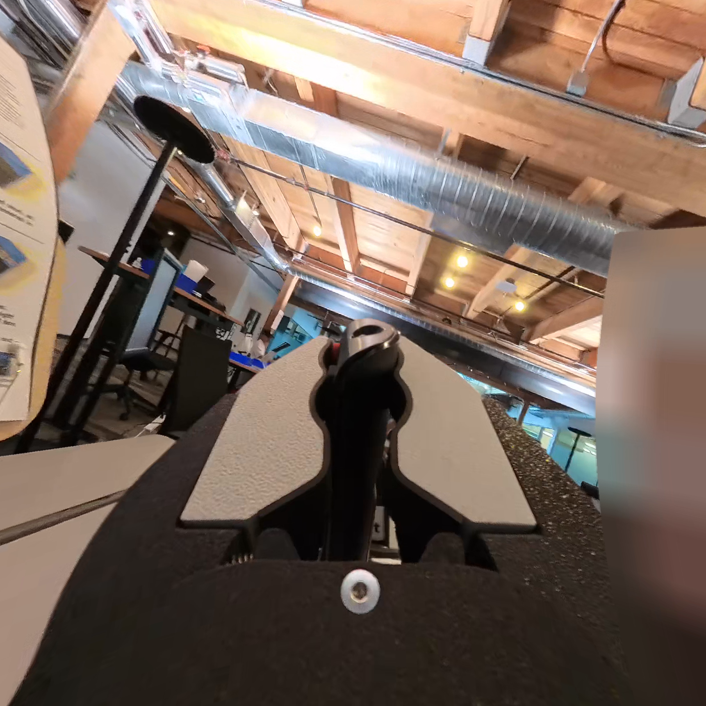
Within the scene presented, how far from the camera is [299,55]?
2263mm

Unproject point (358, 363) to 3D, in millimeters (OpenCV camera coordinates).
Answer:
(2, 4, 106)

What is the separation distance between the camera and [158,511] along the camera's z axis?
0.064 m

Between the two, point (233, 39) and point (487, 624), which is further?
point (233, 39)

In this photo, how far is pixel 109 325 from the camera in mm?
2342

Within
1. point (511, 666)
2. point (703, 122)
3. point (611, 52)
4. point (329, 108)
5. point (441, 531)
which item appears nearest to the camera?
point (511, 666)

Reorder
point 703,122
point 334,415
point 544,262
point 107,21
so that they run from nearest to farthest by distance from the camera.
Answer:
point 334,415
point 703,122
point 107,21
point 544,262

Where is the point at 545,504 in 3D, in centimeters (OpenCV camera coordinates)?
(3.9, 3.1, 6.5)

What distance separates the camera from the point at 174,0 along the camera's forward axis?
233.0 cm

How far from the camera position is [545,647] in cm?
4.2

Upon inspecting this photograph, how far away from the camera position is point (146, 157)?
4.810 metres

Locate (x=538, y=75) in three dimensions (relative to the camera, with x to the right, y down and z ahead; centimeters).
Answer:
(116.7, -172.7, 205.7)

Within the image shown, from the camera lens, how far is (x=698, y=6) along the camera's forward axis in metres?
1.657

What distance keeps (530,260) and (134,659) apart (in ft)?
14.160

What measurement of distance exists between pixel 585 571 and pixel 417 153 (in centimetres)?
285.6

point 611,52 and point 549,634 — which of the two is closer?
point 549,634

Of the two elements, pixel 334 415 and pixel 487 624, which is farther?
pixel 334 415

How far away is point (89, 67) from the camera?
234.4cm

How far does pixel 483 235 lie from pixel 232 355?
3.454m

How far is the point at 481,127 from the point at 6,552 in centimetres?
274.5

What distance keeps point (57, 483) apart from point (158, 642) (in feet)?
2.100

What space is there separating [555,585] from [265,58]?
3220mm

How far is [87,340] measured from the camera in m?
4.938
